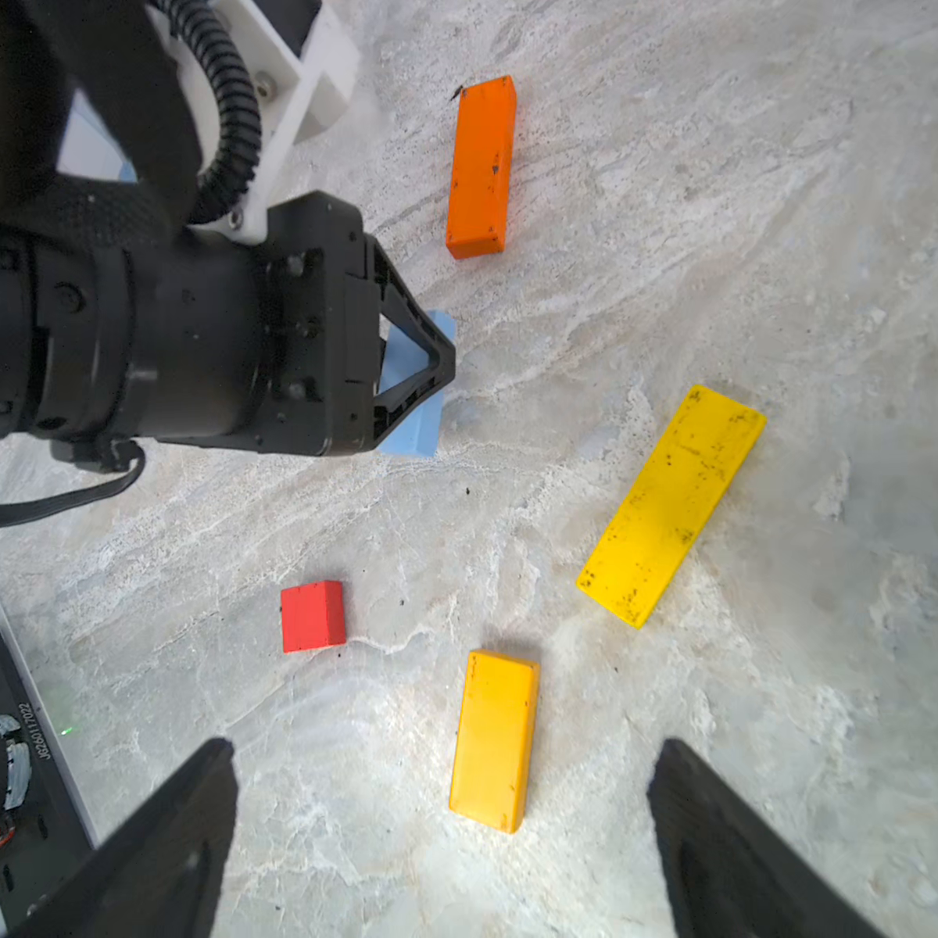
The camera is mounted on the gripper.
Question: The amber block seen at (493, 742) width? (Unit: centimetres)
Answer: 3.1 centimetres

Question: From end to end, how long is the orange block seen at (482, 166)? (Unit: centimetres)
Answer: 9.2 centimetres

Question: Quick one: depth of the yellow block seen at (671, 503)? (Unit: centimetres)
Answer: 20.4 centimetres

